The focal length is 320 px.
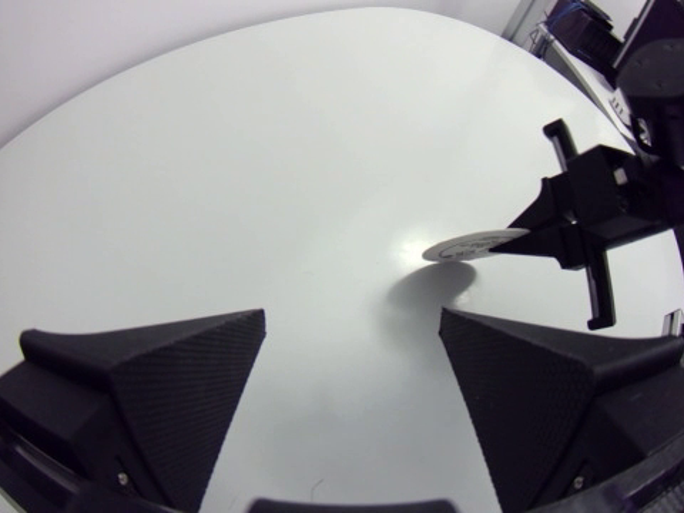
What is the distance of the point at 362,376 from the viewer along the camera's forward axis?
0.806ft

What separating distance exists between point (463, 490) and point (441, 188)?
12.30 inches

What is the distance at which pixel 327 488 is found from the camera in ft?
0.66

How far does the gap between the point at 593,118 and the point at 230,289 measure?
2.904ft

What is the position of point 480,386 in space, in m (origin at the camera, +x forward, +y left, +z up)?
(0.088, -0.042, -0.041)

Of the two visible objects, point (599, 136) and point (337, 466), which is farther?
point (599, 136)

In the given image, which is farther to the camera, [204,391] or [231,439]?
[231,439]

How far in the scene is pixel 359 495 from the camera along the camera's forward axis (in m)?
0.20

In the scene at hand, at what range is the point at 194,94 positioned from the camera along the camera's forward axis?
0.35 metres

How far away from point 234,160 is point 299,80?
0.17 m

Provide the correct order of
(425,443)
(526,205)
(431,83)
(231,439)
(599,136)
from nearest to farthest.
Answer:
(231,439) → (425,443) → (526,205) → (431,83) → (599,136)

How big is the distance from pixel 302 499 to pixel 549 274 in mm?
345

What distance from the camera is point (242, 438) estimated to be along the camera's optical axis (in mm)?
207

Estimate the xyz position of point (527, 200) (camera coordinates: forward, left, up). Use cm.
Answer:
(37.4, -24.6, 7.1)

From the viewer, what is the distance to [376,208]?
0.32 m

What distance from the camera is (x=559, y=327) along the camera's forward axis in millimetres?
298

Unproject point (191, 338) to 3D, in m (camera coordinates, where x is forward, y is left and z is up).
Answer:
(0.072, 0.037, -0.021)

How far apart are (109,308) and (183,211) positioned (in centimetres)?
11.5

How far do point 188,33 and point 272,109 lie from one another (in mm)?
251

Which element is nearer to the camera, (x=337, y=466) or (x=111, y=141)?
(x=337, y=466)

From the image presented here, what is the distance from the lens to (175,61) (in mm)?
373

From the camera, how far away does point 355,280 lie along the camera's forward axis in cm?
28.1

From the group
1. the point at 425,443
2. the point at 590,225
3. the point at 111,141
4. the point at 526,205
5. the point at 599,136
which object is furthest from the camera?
the point at 599,136
